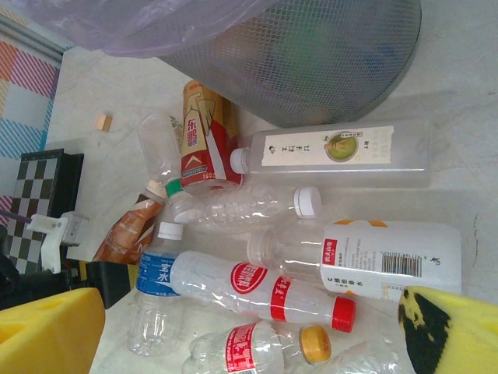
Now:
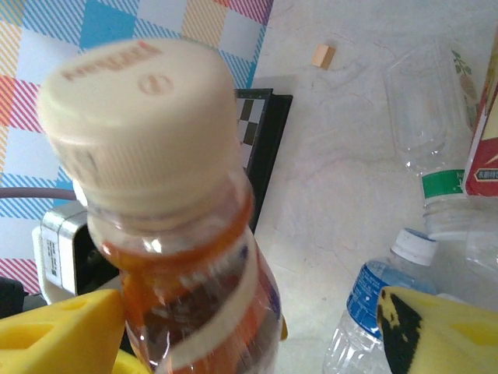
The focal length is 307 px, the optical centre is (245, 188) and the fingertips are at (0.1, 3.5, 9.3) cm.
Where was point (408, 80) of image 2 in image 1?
[151, 132]
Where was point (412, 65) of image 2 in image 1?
[150, 123]
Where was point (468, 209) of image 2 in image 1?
[188, 197]
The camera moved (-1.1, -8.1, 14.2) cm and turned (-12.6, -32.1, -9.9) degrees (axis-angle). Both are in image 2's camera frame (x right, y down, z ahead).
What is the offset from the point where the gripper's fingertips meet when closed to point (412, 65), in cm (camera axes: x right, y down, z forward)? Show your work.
In image 1: (150, 123)
Lens distortion: small
Corrected for the turn = (150, 123) rotated by (12.6, 32.1, 9.9) degrees = (346, 45)
Shift in x = 346 - 412 = -66 px
Pixels from centre = 346 - 245 = 101 px
Depth = (focal length * move right - pixels from centre * move ahead) / shift = (307 * (-1.1) - 101 * 14.2) / (-66) = (-337.7 - 1434.2) / (-66) = -1771.9 / (-66) = 26.8 cm
Right of the camera ≈ 14.7 cm
Down from the camera ≈ -10.9 cm
From the fingertips = (right, down, depth) - fingertips = (14.7, -10.9, 26.8) - (0.1, 3.5, 9.3) = (14.6, -14.4, 17.5) cm
Between the fingers? no
